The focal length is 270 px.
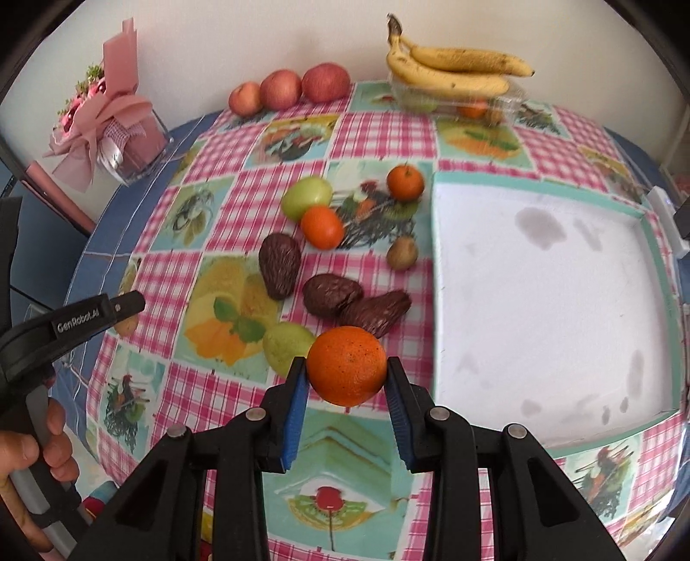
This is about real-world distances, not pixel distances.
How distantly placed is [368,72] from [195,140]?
35.9 cm

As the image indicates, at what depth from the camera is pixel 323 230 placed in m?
0.209

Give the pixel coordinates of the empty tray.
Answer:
[440,276]

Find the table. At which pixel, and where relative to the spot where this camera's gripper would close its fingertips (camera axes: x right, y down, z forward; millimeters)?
(380,130), offset (45, -247, 157)

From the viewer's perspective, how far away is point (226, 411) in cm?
19.5

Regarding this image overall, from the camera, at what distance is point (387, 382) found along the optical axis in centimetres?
11.3

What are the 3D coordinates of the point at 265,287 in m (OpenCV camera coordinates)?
(-0.066, -0.008, 0.217)

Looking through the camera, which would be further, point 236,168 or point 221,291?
point 236,168

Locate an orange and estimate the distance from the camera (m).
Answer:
[346, 365], 0.105 m

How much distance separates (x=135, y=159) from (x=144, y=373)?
0.446 meters

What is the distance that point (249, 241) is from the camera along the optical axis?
259 mm

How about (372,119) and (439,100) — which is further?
(372,119)

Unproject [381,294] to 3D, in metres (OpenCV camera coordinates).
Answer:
(0.027, -0.001, 0.191)

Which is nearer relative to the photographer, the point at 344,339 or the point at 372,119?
the point at 344,339

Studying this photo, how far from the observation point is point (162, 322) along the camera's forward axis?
24.5 centimetres

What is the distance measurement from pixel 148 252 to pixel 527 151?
521 mm

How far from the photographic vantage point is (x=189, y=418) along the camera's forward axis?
19.6 cm

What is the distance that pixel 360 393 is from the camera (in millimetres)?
105

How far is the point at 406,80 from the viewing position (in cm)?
24.1

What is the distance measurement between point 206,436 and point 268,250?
165mm
